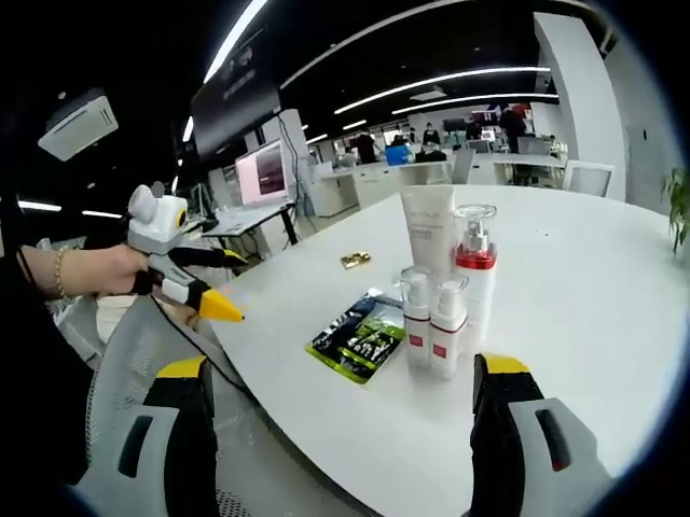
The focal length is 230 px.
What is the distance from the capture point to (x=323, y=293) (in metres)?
0.44

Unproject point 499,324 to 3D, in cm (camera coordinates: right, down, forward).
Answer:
(20.8, 8.6, 24.0)

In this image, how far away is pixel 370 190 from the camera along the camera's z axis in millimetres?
2984

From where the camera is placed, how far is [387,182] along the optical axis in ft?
8.98

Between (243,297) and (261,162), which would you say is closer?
(243,297)

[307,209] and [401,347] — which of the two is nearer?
[401,347]

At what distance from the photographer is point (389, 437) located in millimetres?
164

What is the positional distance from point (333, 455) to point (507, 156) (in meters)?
3.15

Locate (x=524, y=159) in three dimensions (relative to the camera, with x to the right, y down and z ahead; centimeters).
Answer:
(204.0, -111.5, 175.1)

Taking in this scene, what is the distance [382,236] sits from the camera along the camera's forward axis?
2.053 feet

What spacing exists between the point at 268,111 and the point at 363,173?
8.337 ft

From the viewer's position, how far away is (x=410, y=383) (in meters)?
0.21

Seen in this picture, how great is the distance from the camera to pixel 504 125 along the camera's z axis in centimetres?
287.0

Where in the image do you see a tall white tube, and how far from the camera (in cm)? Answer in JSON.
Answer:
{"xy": [428, 235], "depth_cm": 20.7}

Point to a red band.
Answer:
(474, 261)

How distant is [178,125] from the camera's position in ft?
8.73

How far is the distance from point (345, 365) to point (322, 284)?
0.23 meters

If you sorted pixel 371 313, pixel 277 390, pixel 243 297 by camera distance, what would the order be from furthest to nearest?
pixel 243 297
pixel 371 313
pixel 277 390

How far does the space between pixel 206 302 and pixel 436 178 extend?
304.1 centimetres
